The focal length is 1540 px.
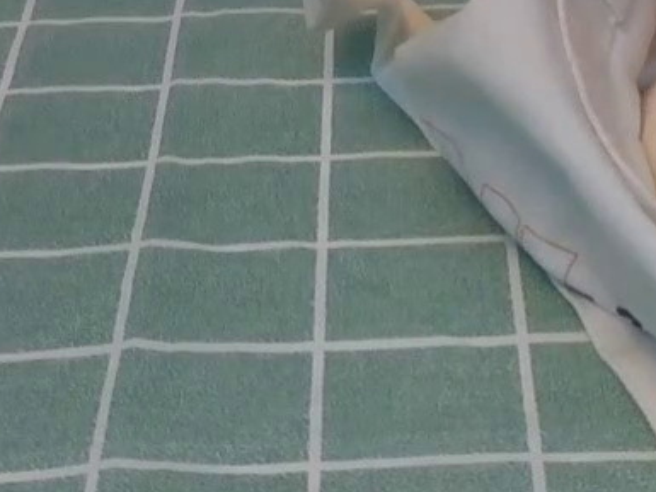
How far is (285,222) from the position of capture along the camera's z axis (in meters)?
0.382

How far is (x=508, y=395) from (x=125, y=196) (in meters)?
0.119

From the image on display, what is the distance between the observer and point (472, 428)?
0.323 metres

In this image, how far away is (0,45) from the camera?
1.486ft

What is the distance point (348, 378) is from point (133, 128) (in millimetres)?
115

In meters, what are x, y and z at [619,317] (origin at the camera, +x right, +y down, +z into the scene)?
(0.064, 0.016, 0.337)

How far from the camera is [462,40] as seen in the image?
31.7cm

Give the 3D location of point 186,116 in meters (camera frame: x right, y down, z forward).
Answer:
(-0.038, -0.035, 0.420)

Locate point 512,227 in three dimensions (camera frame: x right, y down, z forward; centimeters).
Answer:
(4.3, -0.4, 35.8)

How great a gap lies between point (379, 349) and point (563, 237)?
0.049 m

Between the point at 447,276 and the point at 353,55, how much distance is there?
10.0 centimetres

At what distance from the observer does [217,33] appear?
1.487ft

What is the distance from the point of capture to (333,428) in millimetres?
325

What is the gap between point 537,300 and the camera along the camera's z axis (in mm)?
354

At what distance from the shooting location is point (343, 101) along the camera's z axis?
1.389 feet

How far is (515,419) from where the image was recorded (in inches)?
12.77
